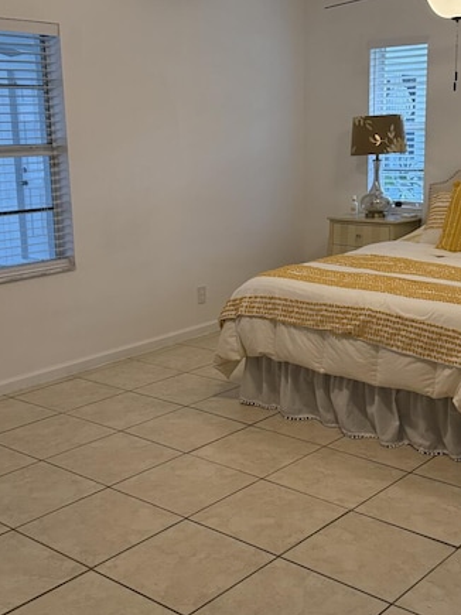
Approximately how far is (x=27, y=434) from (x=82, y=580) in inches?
55.6

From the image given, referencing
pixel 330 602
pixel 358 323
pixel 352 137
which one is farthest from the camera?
pixel 352 137

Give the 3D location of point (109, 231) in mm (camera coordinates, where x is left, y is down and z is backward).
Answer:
(742, -473, -4997)

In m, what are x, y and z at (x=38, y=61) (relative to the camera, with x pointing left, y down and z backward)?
(1.08, -1.40, -4.59)

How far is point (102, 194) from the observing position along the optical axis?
491 centimetres

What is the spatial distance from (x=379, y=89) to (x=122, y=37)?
199 cm

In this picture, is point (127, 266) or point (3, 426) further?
point (127, 266)

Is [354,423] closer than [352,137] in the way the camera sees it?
Yes

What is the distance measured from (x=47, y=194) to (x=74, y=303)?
66 cm

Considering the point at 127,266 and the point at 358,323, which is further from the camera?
the point at 127,266

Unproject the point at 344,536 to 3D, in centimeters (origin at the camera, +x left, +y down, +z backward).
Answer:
(-41, 82, -287)

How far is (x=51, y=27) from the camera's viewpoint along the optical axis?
14.8ft

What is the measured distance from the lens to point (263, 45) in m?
5.82

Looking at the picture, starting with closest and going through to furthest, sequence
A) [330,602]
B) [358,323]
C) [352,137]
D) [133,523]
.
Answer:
1. [330,602]
2. [133,523]
3. [358,323]
4. [352,137]

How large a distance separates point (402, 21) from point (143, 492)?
3.92 meters

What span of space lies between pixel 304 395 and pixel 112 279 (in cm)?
165

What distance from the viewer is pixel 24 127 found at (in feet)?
15.0

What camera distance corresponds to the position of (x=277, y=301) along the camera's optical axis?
3.93 m

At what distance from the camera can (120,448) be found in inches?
147

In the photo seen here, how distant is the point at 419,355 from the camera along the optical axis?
3369 millimetres

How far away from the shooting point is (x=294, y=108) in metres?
6.19

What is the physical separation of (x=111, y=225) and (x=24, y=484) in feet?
6.62

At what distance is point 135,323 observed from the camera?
5269 millimetres
